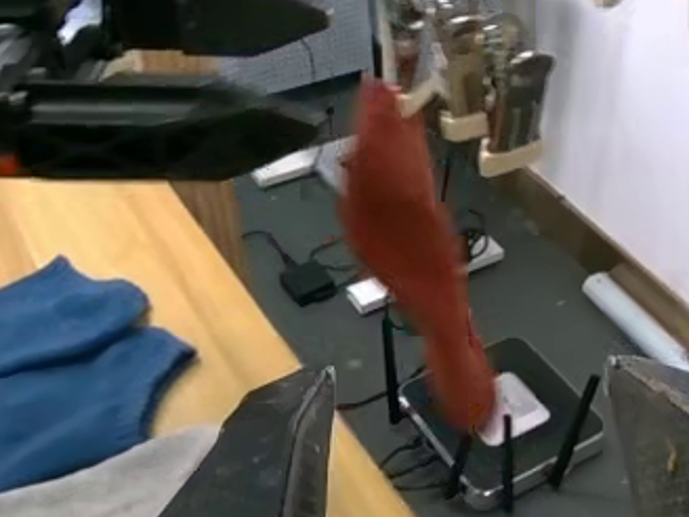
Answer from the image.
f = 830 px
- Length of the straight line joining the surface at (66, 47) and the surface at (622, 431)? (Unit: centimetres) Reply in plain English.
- ~19.4 centimetres
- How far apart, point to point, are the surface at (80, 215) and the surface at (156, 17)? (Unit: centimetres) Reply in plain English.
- ~38.5 centimetres
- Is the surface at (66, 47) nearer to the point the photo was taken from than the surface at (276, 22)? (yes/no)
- yes
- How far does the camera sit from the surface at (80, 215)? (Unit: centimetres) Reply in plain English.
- Roughly 62.3 centimetres from the viewpoint.
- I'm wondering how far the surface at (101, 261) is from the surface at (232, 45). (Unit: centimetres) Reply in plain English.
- They're about 33.1 centimetres apart.
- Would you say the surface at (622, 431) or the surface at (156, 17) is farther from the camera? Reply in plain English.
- The surface at (156, 17) is the farther one.
